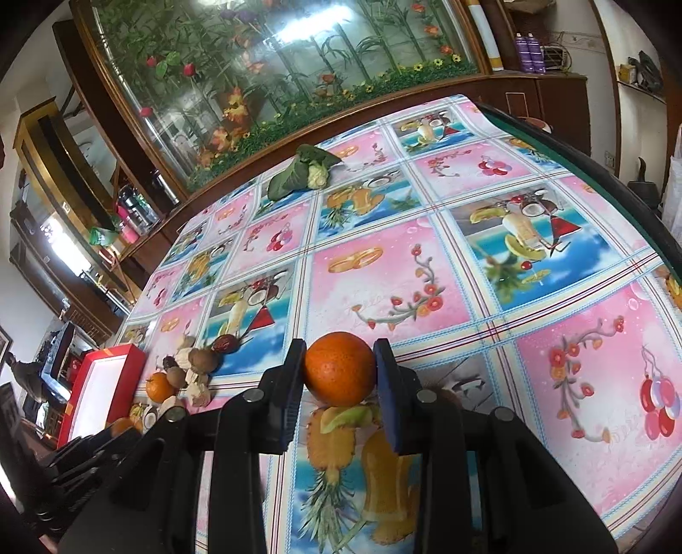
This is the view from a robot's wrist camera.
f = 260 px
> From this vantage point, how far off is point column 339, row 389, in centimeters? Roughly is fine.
Its depth is about 10 cm.
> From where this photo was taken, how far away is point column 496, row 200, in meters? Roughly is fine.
I'd estimate 0.21 m.
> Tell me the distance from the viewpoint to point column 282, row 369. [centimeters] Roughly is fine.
It's roughly 10 cm from the lens.
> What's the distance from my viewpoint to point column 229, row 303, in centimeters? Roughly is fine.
29 cm.
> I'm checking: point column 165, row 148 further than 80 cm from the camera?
Yes
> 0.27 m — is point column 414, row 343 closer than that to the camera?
Yes
